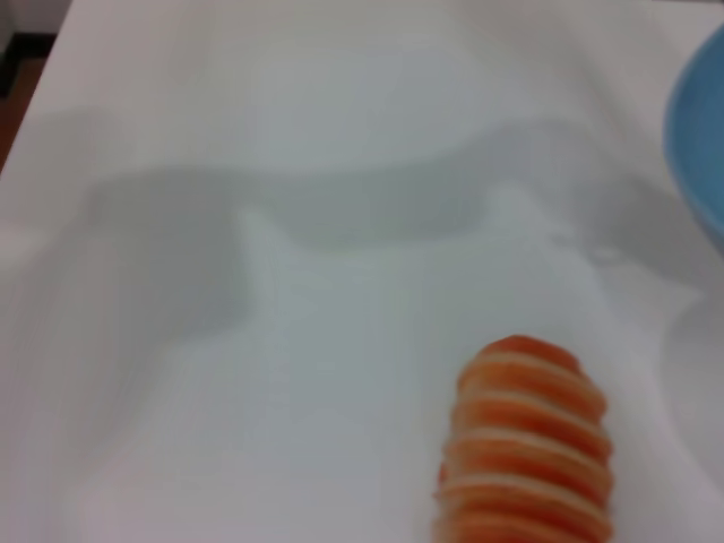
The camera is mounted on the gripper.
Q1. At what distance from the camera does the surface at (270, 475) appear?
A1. 26.9 centimetres

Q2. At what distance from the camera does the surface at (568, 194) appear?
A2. 39.9 centimetres

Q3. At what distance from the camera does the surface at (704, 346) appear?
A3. 33.1 centimetres

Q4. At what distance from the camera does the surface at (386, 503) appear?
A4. 26.5 centimetres

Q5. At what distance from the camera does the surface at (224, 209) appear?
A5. 36.7 centimetres

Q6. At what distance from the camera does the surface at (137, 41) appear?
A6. 46.5 centimetres

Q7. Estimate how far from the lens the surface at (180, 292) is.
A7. 33.1 centimetres

